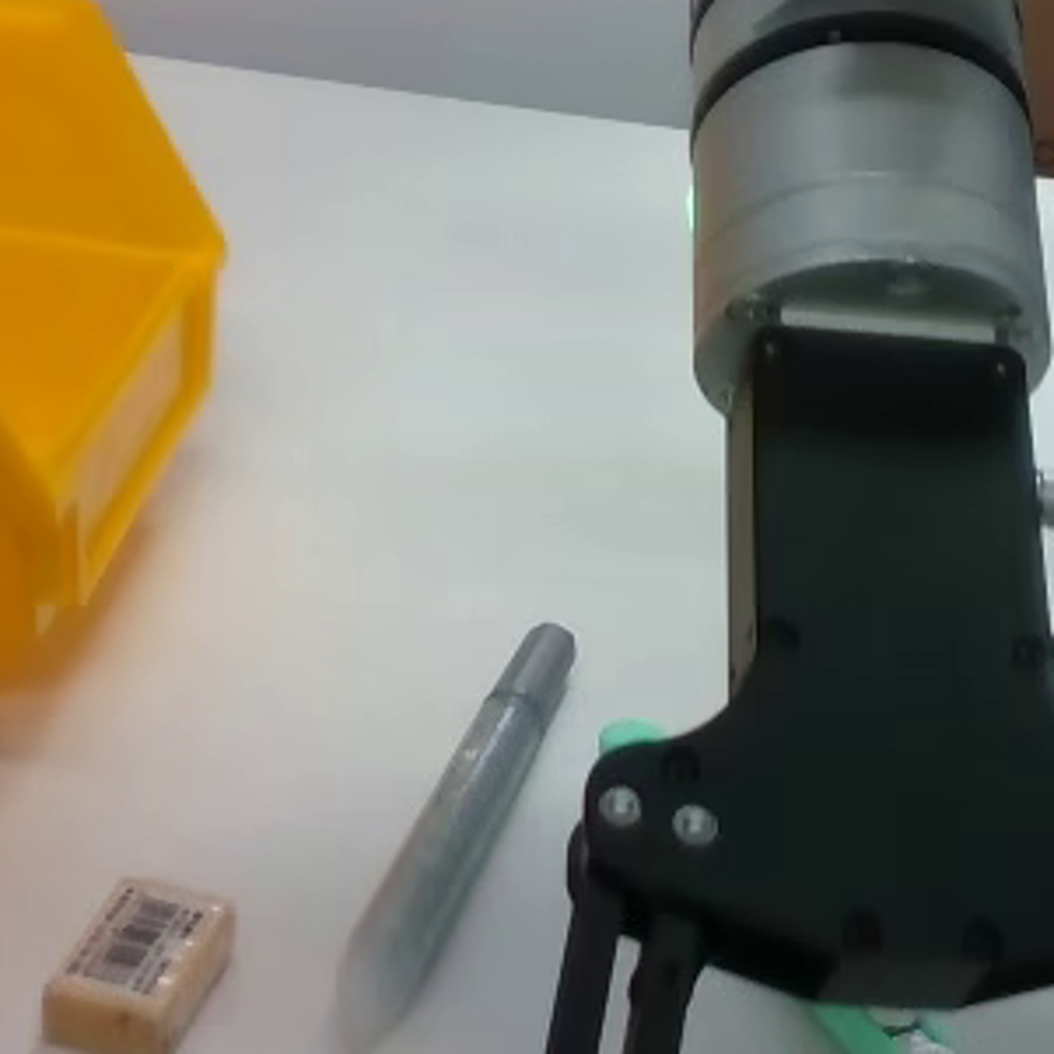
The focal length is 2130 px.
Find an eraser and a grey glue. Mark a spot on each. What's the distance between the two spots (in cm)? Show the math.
Eraser: pixel (141, 964), depth ~ 37.3 cm
Grey glue: pixel (460, 817), depth ~ 42.1 cm
Difference in the image plane ~ 5.4 cm
Depth difference = 42.1 - 37.3 = 4.8 cm
Straight-line distance = sqrt(difference in the image plane**2 + depth difference**2) = sqrt(5.4**2 + 4.8**2) = 7.2 cm
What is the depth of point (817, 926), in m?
0.25
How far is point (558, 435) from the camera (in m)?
0.59
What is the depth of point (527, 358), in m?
0.64
